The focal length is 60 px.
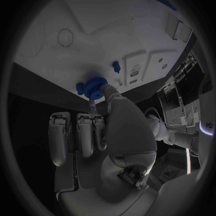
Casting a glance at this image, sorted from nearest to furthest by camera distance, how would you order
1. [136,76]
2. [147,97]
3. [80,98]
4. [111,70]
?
[111,70] → [136,76] → [80,98] → [147,97]

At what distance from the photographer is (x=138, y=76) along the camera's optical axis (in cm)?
16.6

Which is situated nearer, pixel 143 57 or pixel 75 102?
pixel 143 57

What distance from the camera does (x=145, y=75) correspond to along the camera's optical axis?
163 millimetres

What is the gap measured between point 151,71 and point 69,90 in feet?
0.85

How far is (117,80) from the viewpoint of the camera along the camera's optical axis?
6.99 inches

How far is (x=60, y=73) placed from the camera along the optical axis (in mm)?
93

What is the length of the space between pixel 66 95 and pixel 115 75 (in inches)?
6.14

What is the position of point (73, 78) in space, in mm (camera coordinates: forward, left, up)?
(119, 76, 53)

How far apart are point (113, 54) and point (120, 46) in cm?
1.8

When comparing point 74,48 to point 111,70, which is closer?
point 74,48

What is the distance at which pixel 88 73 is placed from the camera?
4.80 inches

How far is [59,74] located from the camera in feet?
0.31

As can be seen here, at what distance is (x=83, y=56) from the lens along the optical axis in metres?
0.08

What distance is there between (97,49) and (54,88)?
5.34 inches

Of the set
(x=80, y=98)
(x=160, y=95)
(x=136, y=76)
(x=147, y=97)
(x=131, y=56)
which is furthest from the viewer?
(x=160, y=95)

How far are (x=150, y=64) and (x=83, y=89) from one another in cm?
18.7

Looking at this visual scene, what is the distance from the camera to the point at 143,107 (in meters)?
1.16

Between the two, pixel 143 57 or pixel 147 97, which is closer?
pixel 143 57

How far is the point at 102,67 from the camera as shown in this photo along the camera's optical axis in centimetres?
12.0

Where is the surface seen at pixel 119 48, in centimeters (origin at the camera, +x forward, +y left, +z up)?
(8.8, -2.4, 8.5)

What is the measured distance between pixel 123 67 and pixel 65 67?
0.13m

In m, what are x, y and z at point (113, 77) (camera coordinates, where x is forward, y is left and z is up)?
(0.158, -0.019, 0.068)
